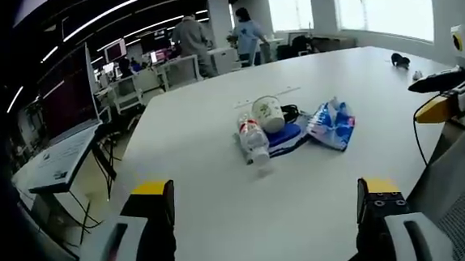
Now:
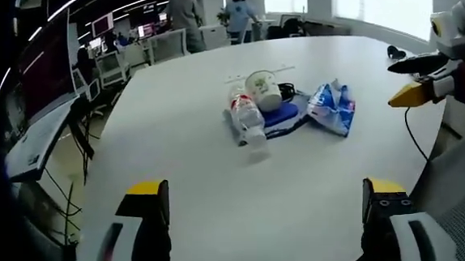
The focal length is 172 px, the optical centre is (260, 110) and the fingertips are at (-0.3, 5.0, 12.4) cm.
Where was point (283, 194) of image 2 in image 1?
[283, 204]
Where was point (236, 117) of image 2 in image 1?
[244, 140]
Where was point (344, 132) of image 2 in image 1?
[342, 147]
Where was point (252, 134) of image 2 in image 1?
[257, 154]
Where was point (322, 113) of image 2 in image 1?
[320, 131]
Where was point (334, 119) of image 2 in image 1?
[331, 136]
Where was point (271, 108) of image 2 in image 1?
[275, 129]
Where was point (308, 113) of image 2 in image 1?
[308, 132]
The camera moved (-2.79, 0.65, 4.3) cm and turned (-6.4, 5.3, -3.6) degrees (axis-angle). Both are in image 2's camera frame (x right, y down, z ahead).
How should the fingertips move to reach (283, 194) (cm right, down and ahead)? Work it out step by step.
Match in image 1: (283, 204)
Lens distortion: large, but it has little effect on this depth
Corrected for the turn = (283, 204) rotated by (6.4, -5.3, 3.6) degrees = (261, 181)
Disparity in x = 261 - 283 = -22 px
Pixels from centre = 261 - 260 = 1 px
Depth = (focal length * move right - pixels from centre * move ahead) / disparity = (172 * (-2.79) - 1 * 4.3) / (-22) = (-479.88 - 4.3) / (-22) = -484.18 / (-22) = 22.0 cm
Right of the camera: about 3.2 cm
Down from the camera: about 11.8 cm
Offset = (right, down, depth) - fingertips = (3.2, 11.8, 22.0) - (-0.3, 5.0, 12.4) = (3.5, 6.8, 9.6) cm
If I closed now, would that point be between the fingertips? no
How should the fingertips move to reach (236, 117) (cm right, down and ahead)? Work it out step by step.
Match in image 1: (244, 140)
Lens distortion: small
Corrected for the turn = (244, 140) rotated by (6.4, -5.3, 3.6) degrees = (227, 119)
Disparity in x = 227 - 236 = -9 px, too small to triangulate
Estimated depth: about 32.0 cm
Right of the camera = (x - centre x) * depth / focal length = (236 - 260) * 32.0 / 172 = -4.5 cm
Down from the camera = (y - centre y) * depth / focal length = (117 - 110) * 32.0 / 172 = 1.3 cm
Offset = (right, down, depth) - fingertips = (-4.5, 1.3, 32.0) - (-0.3, 5.0, 12.4) = (-4.2, -3.7, 19.6) cm
If I closed now, would that point be between the fingertips? no
